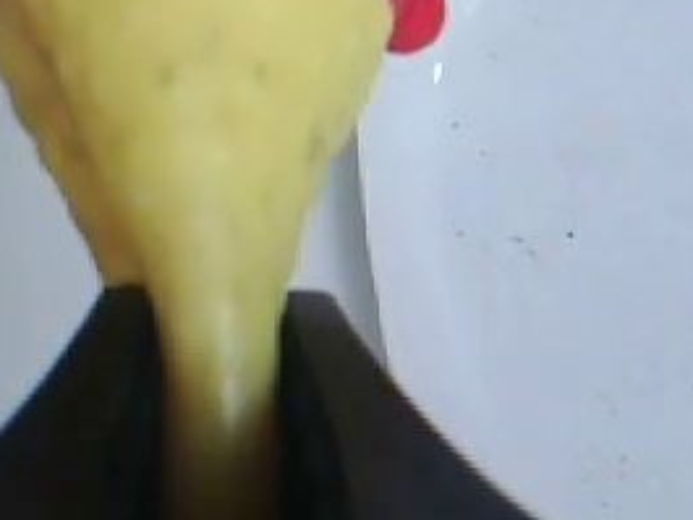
camera to the surface at (121, 330) distance pls
(in inches)
Answer:
~4.1 in
What is the depth value of the surface at (35, 325) in inches?
Answer:
~12.8 in
Give me the depth of the surface at (234, 212). (in inches)
Answer:
~4.3 in
Please estimate how far the surface at (121, 330) lies from the surface at (328, 505). (in inches)
Answer:
~1.1 in
Estimate how far from the lens the surface at (244, 105) is. (in inches)
Answer:
~4.3 in
Is the surface at (84, 205) farther from the camera than the surface at (328, 505), or is it the other way around?
Answer:
the surface at (84, 205)
How far into the scene is the surface at (270, 97), counting from the camera in inches?
Answer:
~4.3 in
